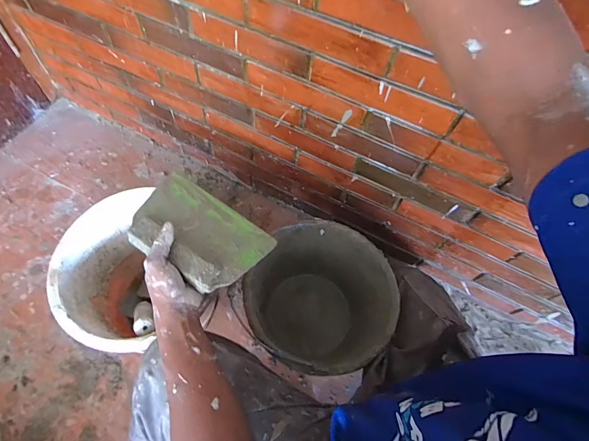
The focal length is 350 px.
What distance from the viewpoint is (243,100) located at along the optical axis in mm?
722

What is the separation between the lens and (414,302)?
0.699m

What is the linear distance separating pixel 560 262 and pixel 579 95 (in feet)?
0.378

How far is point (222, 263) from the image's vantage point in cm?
48.9

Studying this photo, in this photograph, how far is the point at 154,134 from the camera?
100.9 cm

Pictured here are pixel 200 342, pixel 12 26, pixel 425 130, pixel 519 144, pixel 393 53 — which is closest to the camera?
pixel 519 144

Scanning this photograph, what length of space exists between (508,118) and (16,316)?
3.219ft

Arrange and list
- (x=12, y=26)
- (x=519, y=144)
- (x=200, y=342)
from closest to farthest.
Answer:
(x=519, y=144) → (x=200, y=342) → (x=12, y=26)

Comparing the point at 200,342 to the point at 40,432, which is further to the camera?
the point at 40,432

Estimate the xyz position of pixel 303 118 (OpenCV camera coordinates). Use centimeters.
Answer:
(1.7, -20.1, 68.6)

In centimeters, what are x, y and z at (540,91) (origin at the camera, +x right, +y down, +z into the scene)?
(17.6, -9.3, 26.0)

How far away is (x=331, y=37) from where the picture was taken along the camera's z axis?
0.531m

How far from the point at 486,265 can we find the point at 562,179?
1.960ft

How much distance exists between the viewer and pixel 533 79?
0.854 ft

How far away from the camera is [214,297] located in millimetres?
603

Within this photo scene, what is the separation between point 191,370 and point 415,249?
2.015 feet

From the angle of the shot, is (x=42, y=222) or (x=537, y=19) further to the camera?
(x=42, y=222)

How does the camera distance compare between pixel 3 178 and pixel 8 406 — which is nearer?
pixel 8 406

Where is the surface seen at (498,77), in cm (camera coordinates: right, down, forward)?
(15.5, -10.9, 27.4)

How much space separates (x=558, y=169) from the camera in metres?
0.236

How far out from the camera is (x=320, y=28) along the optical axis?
0.526m

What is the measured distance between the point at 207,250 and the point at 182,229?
0.052 metres

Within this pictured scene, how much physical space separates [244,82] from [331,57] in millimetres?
202
